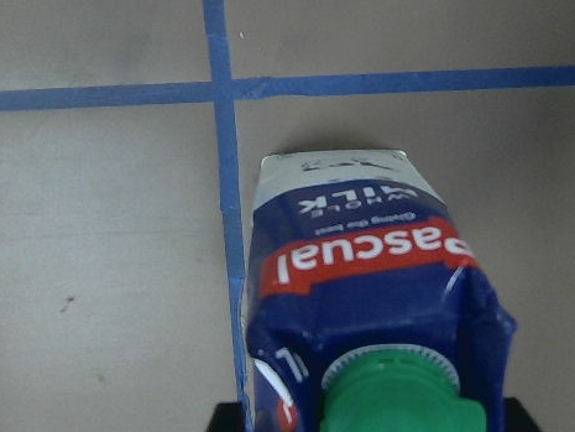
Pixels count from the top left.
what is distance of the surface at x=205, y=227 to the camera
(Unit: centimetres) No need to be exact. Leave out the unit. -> 31
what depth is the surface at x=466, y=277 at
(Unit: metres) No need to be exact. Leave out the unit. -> 0.13
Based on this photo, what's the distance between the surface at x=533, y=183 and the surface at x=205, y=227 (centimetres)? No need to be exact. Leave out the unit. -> 18
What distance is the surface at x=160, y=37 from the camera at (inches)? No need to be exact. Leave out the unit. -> 11
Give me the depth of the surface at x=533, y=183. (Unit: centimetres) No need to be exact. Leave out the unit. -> 30
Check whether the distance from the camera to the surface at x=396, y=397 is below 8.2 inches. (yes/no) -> yes
